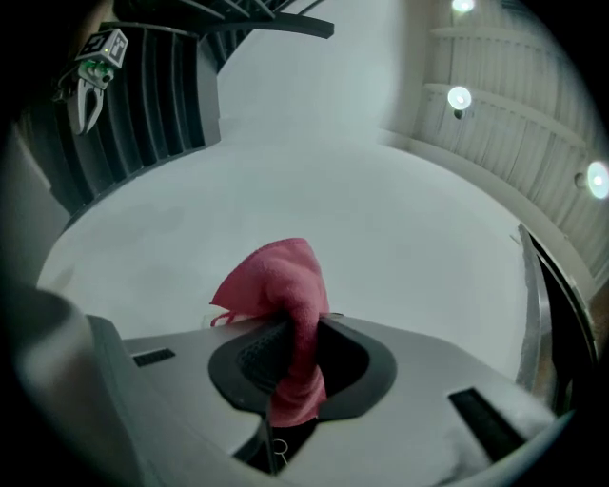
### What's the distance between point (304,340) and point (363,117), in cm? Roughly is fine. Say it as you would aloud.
three hundred seventy-three centimetres

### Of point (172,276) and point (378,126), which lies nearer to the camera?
point (172,276)

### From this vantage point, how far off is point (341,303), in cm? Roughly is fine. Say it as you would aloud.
fifteen centimetres

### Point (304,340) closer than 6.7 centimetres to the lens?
nope

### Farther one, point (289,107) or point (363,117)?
point (363,117)

